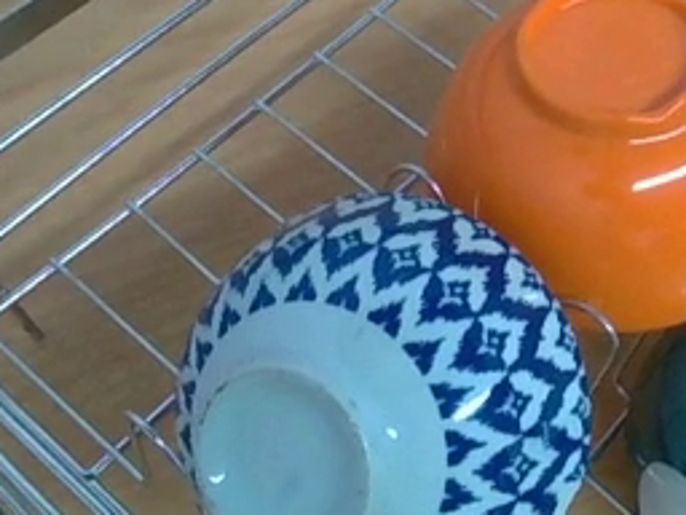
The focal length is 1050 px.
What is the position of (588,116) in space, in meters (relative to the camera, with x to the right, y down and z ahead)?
(0.063, -0.036, 0.265)

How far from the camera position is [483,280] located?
256 mm

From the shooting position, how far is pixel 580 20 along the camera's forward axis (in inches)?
11.17

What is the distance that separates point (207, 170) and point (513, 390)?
187 mm

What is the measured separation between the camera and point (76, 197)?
393 mm

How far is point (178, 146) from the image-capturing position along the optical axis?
0.402 metres

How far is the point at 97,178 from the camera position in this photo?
39.6 cm

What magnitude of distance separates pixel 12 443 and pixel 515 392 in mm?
184

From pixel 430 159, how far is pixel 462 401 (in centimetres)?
9.3

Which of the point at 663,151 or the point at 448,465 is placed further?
the point at 663,151

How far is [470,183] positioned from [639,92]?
53 mm

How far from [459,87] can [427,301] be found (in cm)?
8.0

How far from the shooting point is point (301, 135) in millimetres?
401

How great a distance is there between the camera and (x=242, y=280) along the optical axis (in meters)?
0.273

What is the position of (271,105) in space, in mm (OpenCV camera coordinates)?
(-26, -59, 410)

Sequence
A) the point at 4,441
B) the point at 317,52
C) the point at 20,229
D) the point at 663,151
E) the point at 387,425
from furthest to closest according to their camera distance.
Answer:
the point at 317,52
the point at 20,229
the point at 4,441
the point at 663,151
the point at 387,425

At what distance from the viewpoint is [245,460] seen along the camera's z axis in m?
0.251

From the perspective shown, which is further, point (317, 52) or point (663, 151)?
point (317, 52)

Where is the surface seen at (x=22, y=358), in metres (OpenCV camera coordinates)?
(-0.104, 0.032, 0.366)

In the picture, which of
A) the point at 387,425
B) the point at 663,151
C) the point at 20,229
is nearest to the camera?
the point at 387,425

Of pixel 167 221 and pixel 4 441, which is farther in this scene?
pixel 167 221

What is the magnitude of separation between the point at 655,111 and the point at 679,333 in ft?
0.227

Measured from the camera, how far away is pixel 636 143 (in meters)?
0.267
